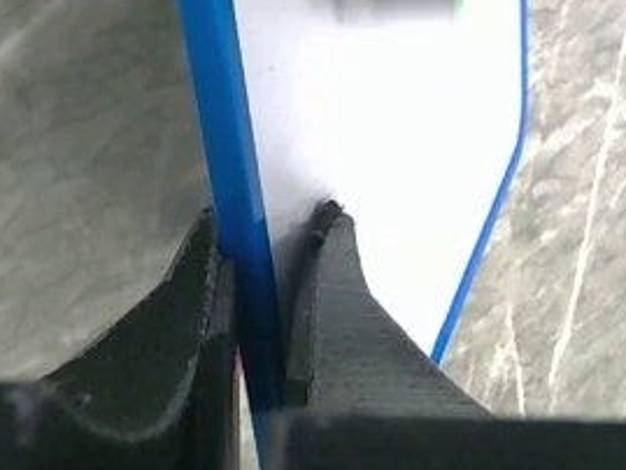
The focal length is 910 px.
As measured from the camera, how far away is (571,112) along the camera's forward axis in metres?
0.34

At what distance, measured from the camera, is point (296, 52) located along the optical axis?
0.419ft

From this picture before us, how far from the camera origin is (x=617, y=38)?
35.1 centimetres

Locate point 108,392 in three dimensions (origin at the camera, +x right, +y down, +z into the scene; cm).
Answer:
(-1.7, 1.3, 7.9)

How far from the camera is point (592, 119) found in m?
0.35

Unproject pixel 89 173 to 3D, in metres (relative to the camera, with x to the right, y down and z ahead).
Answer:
(-0.059, -0.017, 0.240)

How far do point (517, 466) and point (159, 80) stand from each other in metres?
0.22

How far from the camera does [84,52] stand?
0.753 ft

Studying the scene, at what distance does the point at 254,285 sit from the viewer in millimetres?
115

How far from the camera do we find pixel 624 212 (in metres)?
0.38

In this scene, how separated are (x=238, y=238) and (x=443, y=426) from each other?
0.293ft

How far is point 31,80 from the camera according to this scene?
224 mm

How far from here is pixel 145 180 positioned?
0.820 ft

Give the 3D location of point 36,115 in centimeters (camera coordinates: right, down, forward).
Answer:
(-6.9, -3.0, 22.7)
